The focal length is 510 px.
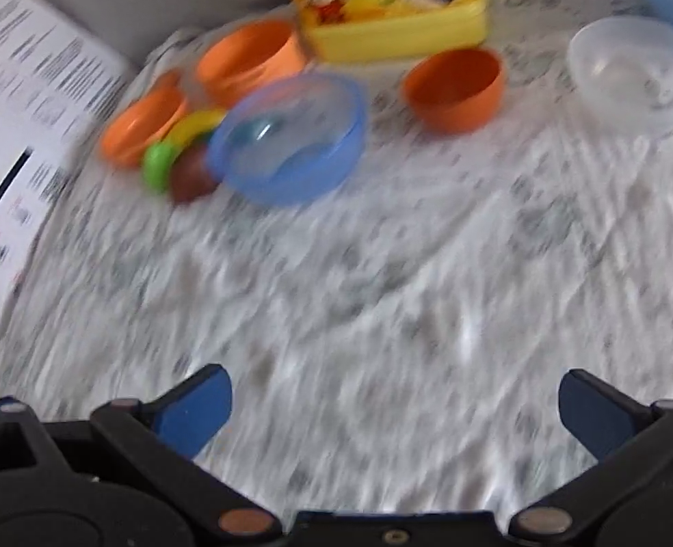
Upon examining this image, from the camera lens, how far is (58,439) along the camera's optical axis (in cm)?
8.1

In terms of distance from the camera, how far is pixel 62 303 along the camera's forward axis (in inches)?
14.42

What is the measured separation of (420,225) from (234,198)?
0.456 ft

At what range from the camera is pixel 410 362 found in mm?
241

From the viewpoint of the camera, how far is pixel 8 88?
493mm

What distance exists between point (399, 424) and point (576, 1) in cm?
36.6

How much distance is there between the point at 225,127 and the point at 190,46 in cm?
26.4

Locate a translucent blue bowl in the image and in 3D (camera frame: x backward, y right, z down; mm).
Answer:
[287,140], at (-363, -37, -97)

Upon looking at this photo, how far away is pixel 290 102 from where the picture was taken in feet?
1.138

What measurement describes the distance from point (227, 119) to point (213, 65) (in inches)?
5.15

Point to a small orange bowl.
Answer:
(455, 89)

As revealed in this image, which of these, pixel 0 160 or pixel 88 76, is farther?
pixel 88 76

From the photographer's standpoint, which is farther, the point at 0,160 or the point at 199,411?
the point at 0,160

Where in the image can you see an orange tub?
(252, 61)

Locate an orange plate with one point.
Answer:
(142, 126)

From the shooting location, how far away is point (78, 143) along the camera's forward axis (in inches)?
21.17

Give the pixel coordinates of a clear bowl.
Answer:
(638, 72)

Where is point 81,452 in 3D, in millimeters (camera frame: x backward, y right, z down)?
(-82, -48, 33)

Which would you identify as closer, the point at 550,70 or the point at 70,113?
the point at 550,70

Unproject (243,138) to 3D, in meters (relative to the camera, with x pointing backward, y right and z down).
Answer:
(-0.332, -0.064, -0.090)

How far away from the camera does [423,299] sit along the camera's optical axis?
10.14 inches

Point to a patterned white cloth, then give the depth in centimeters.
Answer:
(477, 263), 25.8 centimeters

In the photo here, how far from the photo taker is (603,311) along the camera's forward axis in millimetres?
219
